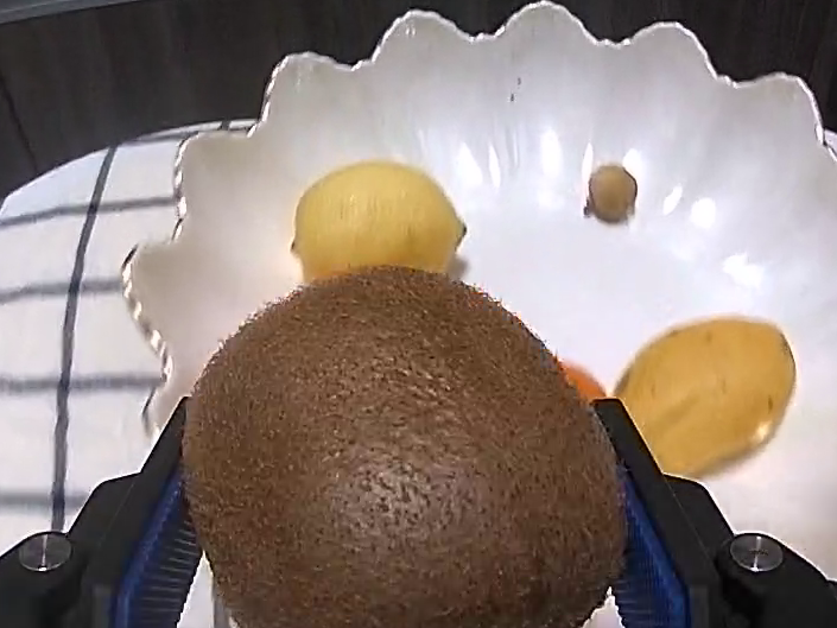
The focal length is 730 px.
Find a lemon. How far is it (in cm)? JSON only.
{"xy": [363, 214], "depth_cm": 25.7}
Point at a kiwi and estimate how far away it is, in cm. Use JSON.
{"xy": [397, 476], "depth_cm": 7.4}
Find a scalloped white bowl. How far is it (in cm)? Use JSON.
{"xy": [753, 219], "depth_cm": 29.3}
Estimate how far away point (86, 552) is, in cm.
7.3
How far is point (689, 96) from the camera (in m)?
0.32
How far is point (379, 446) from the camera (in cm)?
7.6
